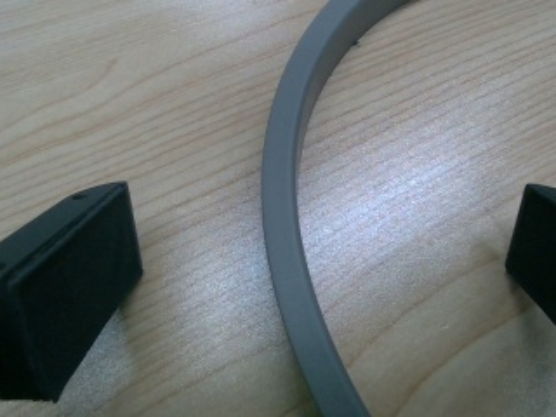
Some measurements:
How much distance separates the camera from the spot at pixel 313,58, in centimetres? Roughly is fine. 10
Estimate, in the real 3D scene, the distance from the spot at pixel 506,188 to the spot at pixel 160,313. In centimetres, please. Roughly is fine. 10
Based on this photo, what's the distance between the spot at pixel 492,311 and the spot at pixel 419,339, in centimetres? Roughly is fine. 2
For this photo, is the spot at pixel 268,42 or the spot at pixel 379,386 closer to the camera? spot at pixel 379,386
